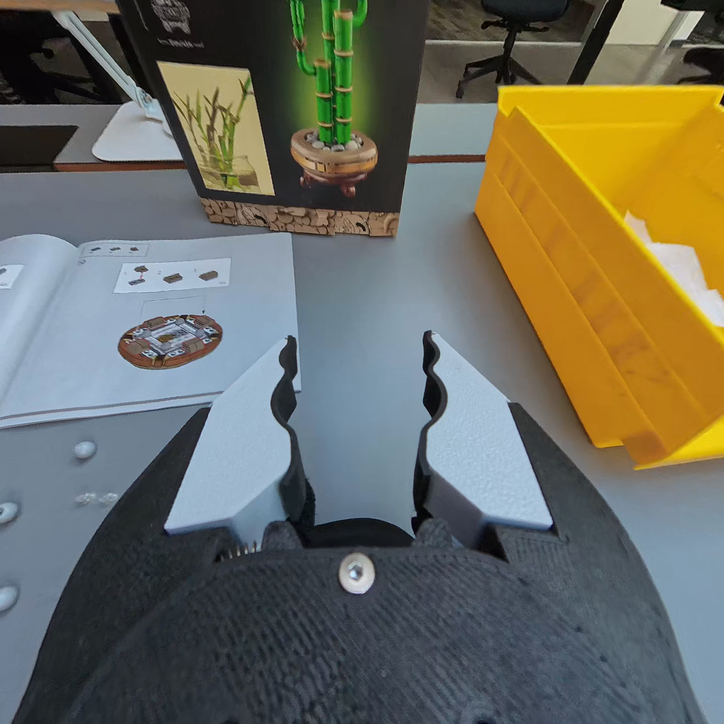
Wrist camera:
Tell me the distance from the camera to the surface at column 545, row 532. I need it in cm. Tell me briefly.
Looks like 6.0 centimetres.
Need depth of the surface at column 271, row 306 from the camera. I need it in cm. Answer in a sentence.
I'd say 25.6 centimetres.
What depth would a depth sensor at the camera report for the surface at column 718, row 406 (cm)? Tell me briefly.
Estimated at 12.8 centimetres.
